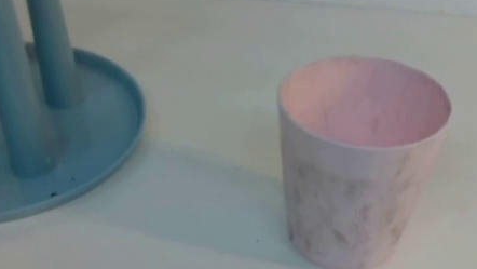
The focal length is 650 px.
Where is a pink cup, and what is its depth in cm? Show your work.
Location: (365, 119)
Endpoints: (362, 58), (372, 266)
Apparent span = sqrt((372 - 362)^2 + (266 - 58)^2) = 208 px
True span: about 10.6 cm
Depth = focal length * true span / apparent span = 650 * 10.6 / 208 = 33.1 cm
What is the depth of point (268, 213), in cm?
37.5
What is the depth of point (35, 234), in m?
0.357
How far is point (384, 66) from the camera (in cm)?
31.6
